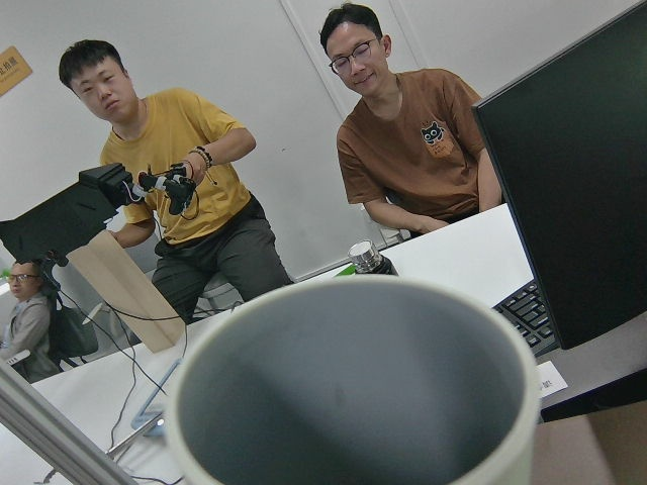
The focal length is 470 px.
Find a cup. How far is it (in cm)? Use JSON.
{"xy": [360, 379], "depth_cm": 15.2}
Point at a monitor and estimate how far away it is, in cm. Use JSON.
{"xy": [564, 128], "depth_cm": 41.7}
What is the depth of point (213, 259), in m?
1.714
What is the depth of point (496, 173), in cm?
42.6
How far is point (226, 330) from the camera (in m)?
0.133
